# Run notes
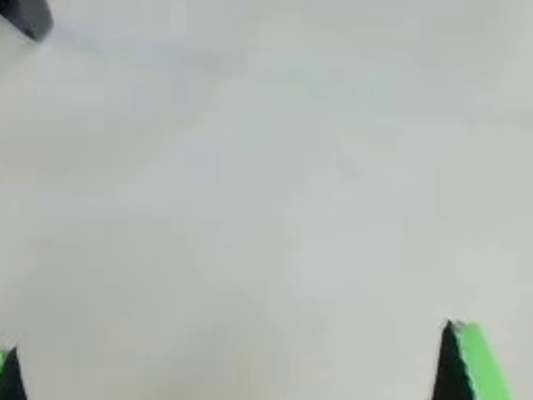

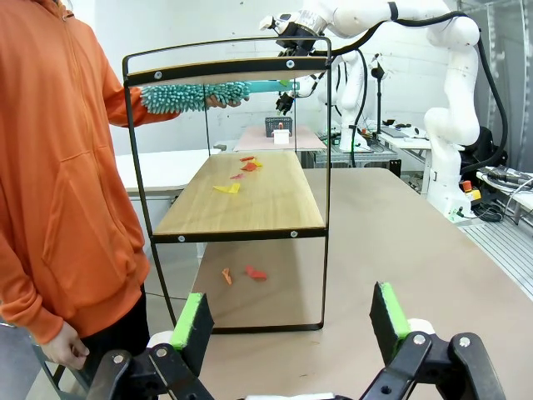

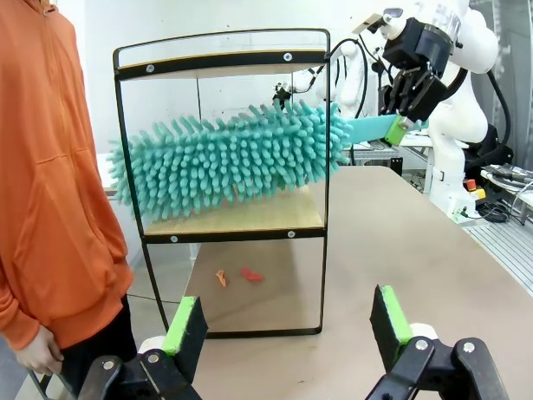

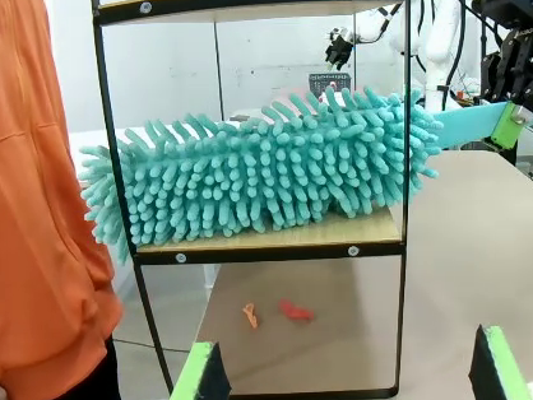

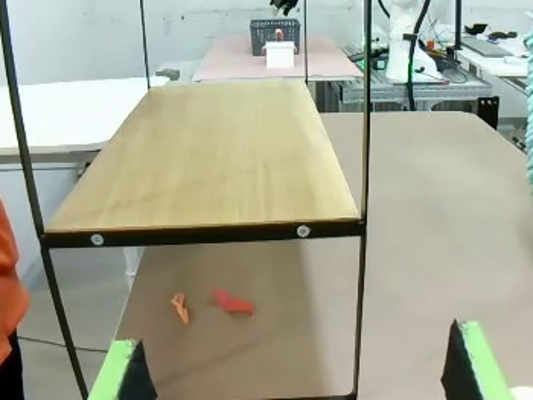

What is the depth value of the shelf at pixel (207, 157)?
17.1 in

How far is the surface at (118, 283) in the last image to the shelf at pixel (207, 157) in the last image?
66.3 in

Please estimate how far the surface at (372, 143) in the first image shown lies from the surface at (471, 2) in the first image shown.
3.7 in

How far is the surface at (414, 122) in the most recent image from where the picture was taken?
41.4 in

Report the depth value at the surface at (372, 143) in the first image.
13.9 in

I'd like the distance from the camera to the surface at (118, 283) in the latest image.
78.8 in

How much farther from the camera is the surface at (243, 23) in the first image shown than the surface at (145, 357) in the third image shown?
9.7 in

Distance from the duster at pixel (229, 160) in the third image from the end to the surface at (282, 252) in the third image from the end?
12.4 in

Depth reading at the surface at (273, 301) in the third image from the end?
17.9 in

